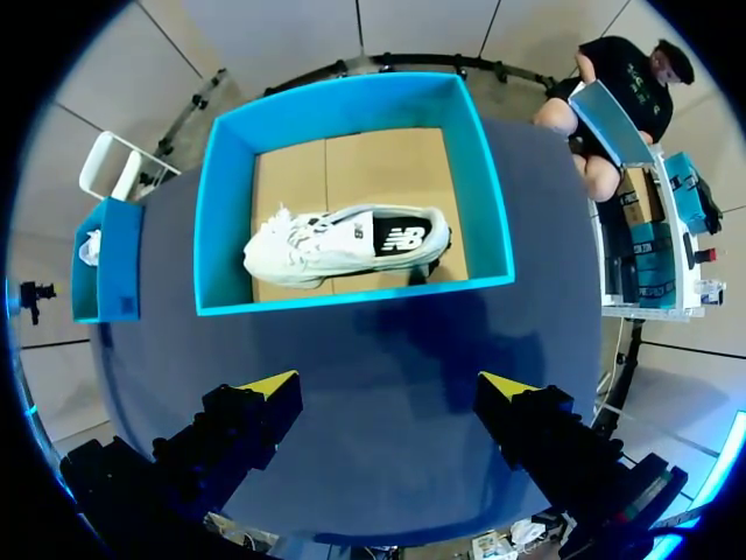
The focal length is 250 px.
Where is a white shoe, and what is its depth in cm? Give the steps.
Position in the image: (349, 243)
Edges: (346, 208), (348, 275)
Size in pixels = √((348 − 346)² + (275 − 208)²) = 67 px
Real size ≈ 7.9 cm
Distance = focal length × real size ÷ size in pixels = 250 × 7.9 ÷ 67 = 29.5 cm
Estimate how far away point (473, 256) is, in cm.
33.2
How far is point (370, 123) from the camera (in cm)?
35.0
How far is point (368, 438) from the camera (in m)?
0.368
